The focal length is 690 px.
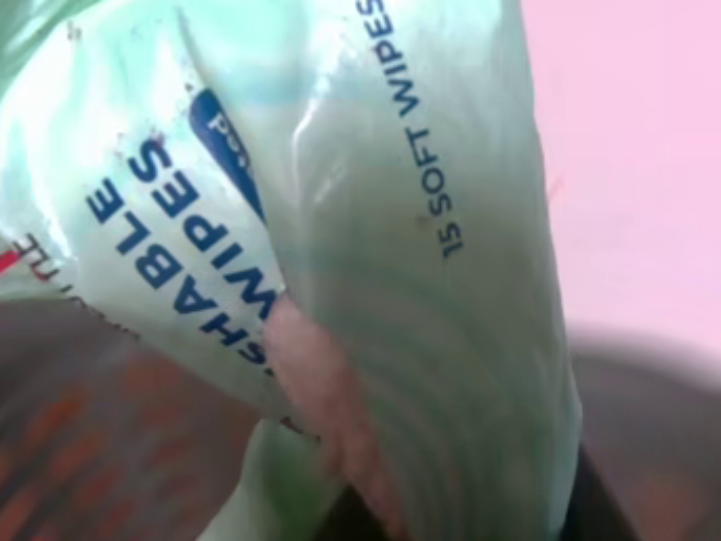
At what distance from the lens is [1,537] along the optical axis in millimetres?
524

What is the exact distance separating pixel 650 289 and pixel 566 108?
16.7 cm

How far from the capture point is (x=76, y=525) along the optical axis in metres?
0.528

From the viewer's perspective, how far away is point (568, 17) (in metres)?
0.403

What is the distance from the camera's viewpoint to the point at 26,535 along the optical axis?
20.61 inches

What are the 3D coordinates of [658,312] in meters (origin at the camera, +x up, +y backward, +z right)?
(-0.034, -0.520, 0.239)

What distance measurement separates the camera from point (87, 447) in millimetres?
578

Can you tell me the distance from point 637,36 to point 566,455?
390 millimetres

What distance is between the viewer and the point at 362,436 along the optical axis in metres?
0.077

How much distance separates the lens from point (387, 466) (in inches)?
2.98

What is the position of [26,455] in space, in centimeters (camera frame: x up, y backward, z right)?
(-14.2, -57.6, -25.3)

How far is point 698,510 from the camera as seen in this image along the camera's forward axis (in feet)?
1.623

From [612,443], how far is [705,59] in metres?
0.309

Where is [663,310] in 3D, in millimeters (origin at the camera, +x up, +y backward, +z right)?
(-33, -517, 241)

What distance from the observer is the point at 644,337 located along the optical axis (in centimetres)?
53.9
